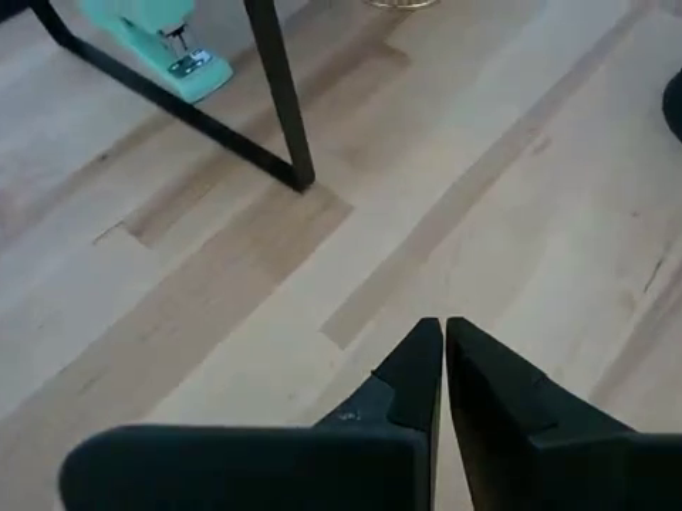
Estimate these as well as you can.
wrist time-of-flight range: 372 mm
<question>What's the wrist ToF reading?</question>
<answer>The wrist time-of-flight sensor reads 372 mm.</answer>
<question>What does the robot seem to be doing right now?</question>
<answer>The closed gripper is over a wood surface holding nothing visible, so the exact task isn't clear.</answer>
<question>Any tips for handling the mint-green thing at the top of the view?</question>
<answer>Watch the black frame next to it on approach, and grip it gently by its mint-green body.</answer>
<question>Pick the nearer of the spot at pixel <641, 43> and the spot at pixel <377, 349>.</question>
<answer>spot at pixel <377, 349></answer>
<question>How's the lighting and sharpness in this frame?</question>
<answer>Dim, cool light and slightly soft focus</answer>
